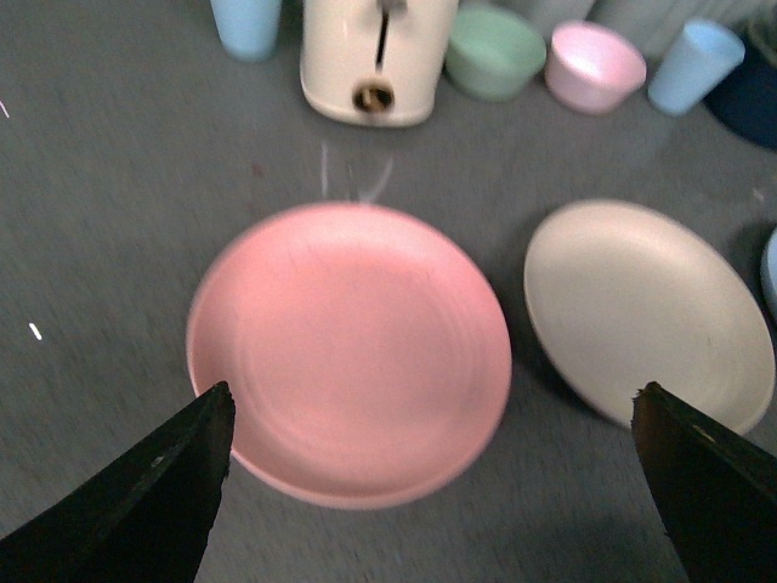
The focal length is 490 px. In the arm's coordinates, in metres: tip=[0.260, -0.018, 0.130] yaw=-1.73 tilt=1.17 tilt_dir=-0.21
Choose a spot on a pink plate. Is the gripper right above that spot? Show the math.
Pink plate: at (352, 328)
Spot straight below the gripper: (341, 567)
Error right in the image ≈ -0.004 m
Error up in the image ≈ 0.158 m
Image right, in the arm's axes = (cos(yaw), sin(yaw)) = (cos(-1.73), sin(-1.73)) = (-0.159, -0.987)
Image up, in the arm's axes = (-sin(yaw), cos(yaw)) = (0.987, -0.159)
Move = error right × image right + error up × image up = -0.004 × (-0.159, -0.987) + 0.158 × (0.987, -0.159) = (0.157, -0.021) m
New position = tip + move = (0.260, -0.018) + (0.157, -0.021) = (0.417, -0.039) m
Distance to move = √(0.157² + (-0.021)²) = 0.158 m
Lined up (within 0.02 m)? 0.158 ≥ 0.02, so no
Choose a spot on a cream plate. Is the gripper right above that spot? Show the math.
Cream plate: at (635, 304)
Spot straight below the gripper: (341, 567)
Error right in the image ≈ 0.243 m
Error up in the image ≈ 0.211 m
Image right, in the arm's axes = (cos(yaw), sin(yaw)) = (cos(-1.73), sin(-1.73)) = (-0.159, -0.987)
Image up, in the arm's axes = (-sin(yaw), cos(yaw)) = (0.987, -0.159)
Move = error right × image right + error up × image up = 0.243 × (-0.159, -0.987) + 0.211 × (0.987, -0.159) = (0.170, -0.273) m
New position = tip + move = (0.260, -0.018) + (0.170, -0.273) = (0.430, -0.291) m
Distance to move = √(0.170² + (-0.273)²) = 0.322 m
Lined up (within 0.02 m)? 0.322 ≥ 0.02, so no
